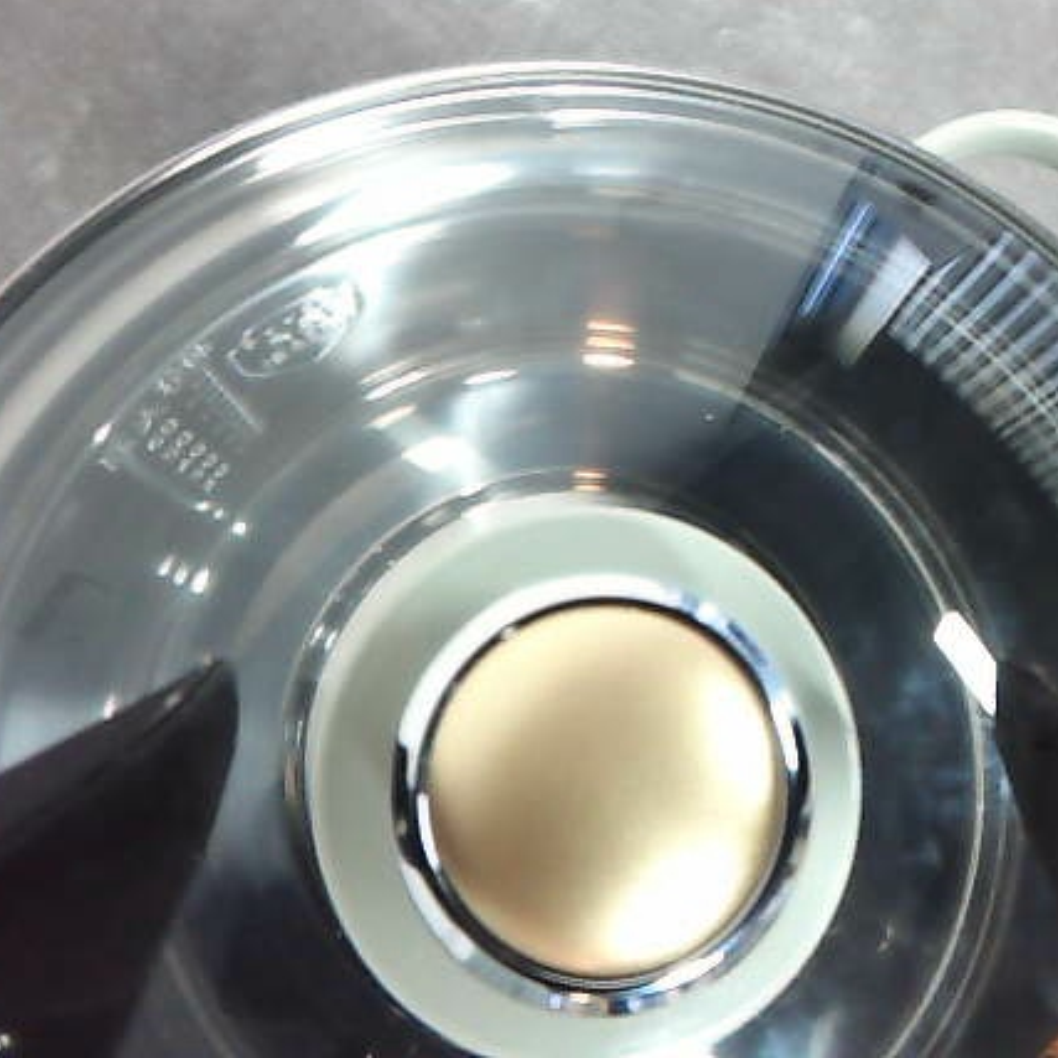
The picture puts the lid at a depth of 22 centimetres.
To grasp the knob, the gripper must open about 4 centimetres.
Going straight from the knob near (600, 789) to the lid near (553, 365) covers 11 centimetres.
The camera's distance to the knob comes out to 13 centimetres.
